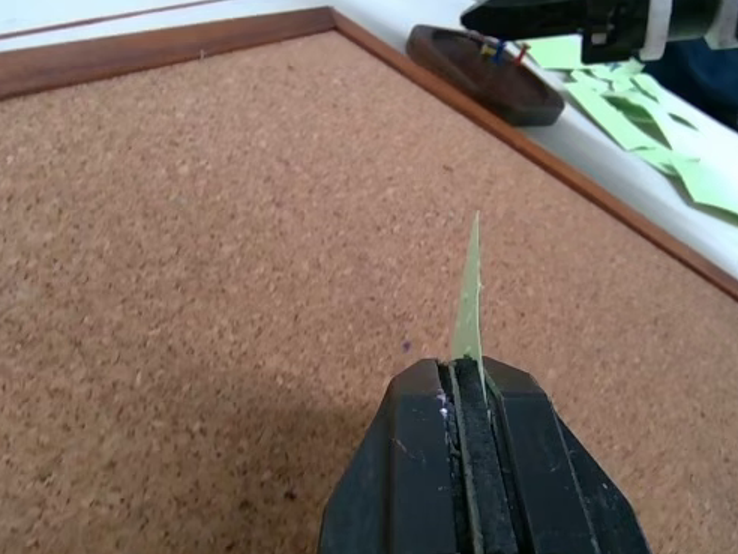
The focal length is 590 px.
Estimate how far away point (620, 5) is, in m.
0.316
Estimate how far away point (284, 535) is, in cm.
11.2
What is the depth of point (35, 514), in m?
0.097
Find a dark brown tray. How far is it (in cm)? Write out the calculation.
Pixel: (506, 89)
Endpoints: (416, 26), (556, 118)
Apparent span = sqrt((556 - 416)^2 + (118 - 26)^2) = 168 px
Real span: about 10.2 cm
Depth = focal length * real span / apparent span = 590 * 10.2 / 168 = 35.8 cm
